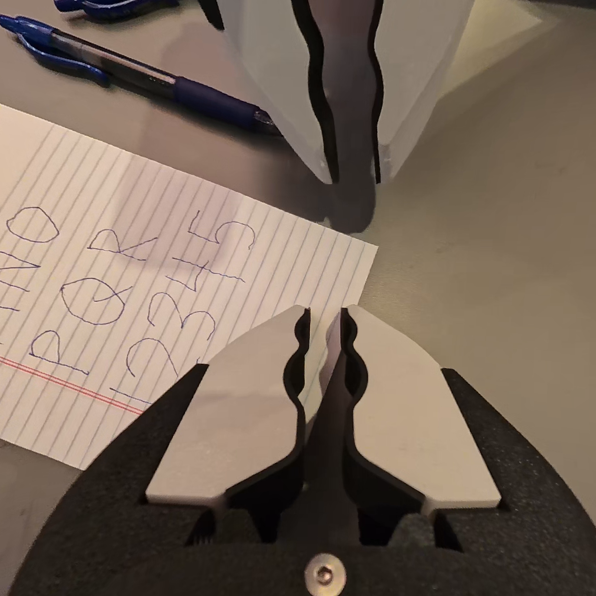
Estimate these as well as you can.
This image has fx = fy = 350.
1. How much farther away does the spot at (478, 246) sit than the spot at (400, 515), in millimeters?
Close to 97 millimeters.
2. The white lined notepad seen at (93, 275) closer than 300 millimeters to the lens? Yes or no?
Yes.
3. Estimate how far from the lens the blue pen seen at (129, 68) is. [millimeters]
Looks like 177 millimeters.
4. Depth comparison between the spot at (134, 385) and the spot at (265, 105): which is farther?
the spot at (134, 385)
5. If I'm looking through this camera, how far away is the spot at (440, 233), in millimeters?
Somewhere near 161 millimeters.
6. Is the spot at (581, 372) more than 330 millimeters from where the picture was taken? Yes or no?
No.
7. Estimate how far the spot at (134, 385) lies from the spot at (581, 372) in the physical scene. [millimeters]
It comes to 192 millimeters.
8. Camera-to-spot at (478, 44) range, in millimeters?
Around 189 millimeters.
